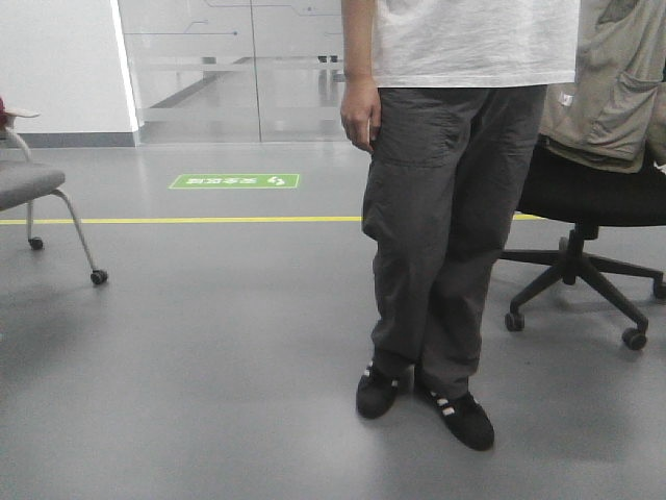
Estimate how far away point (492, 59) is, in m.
0.945
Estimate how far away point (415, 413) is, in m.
1.331
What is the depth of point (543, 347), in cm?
155.3
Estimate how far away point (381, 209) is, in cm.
106.8
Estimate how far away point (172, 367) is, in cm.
152.9
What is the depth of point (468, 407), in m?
1.277
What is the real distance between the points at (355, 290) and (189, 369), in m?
0.673
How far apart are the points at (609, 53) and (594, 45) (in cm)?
6.0
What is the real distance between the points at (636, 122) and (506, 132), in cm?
85.5
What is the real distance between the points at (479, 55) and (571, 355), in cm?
99.1
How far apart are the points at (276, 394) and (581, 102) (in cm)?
134.8
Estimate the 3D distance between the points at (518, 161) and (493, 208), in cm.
10.9
